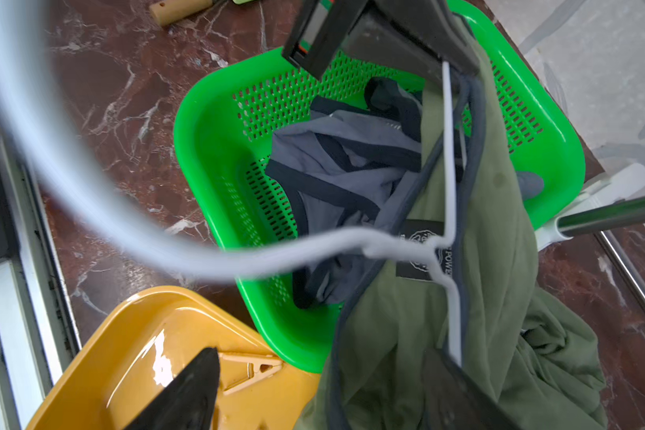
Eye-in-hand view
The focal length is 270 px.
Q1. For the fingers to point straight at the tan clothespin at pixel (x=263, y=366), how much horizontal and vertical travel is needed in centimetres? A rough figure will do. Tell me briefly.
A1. The offset is 6 centimetres left and 16 centimetres down.

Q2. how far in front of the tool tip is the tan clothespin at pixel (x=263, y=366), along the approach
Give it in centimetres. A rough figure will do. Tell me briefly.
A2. 11 centimetres forward.

